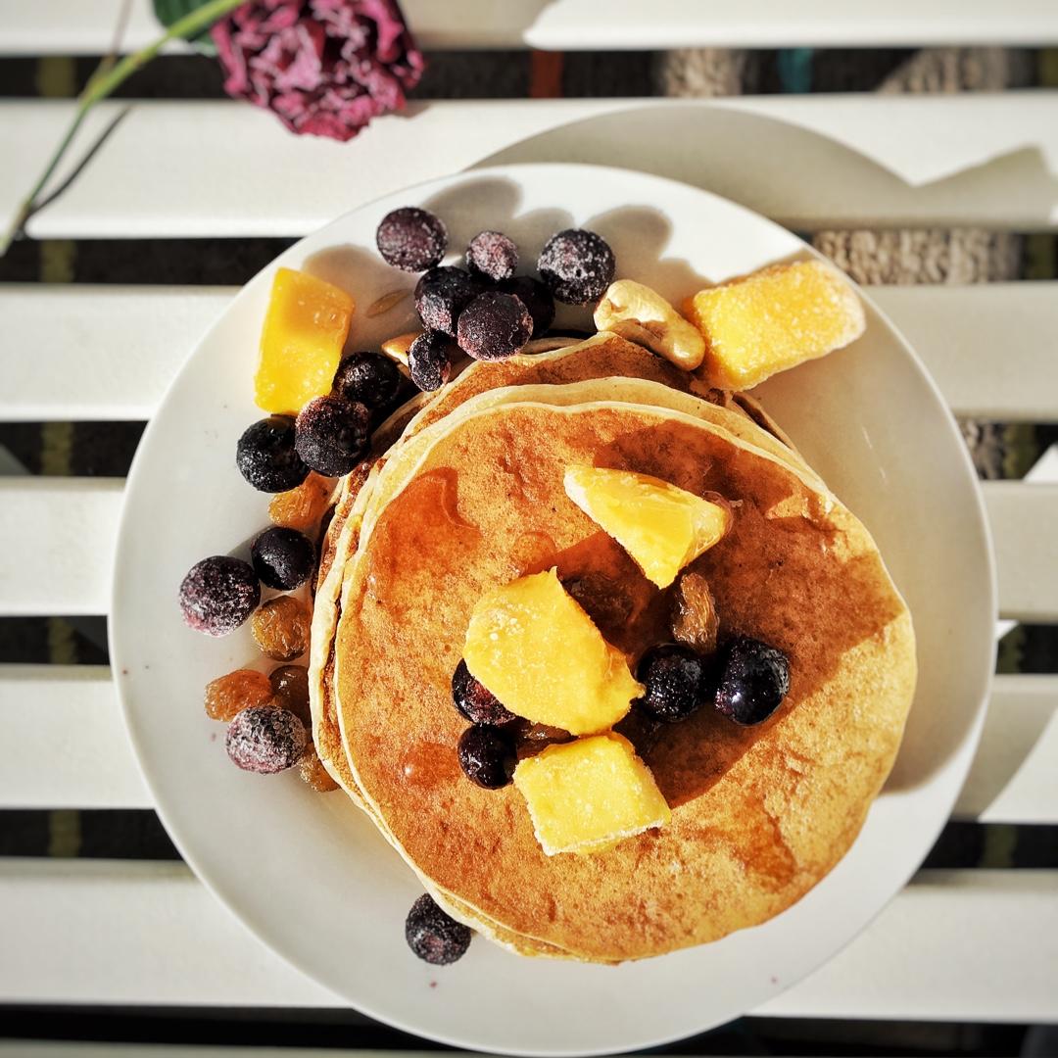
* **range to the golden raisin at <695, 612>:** 0.294 m.
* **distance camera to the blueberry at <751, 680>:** 0.290 m.
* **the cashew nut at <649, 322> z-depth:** 0.304 m.
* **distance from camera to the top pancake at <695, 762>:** 0.304 m.
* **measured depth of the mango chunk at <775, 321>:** 0.301 m.
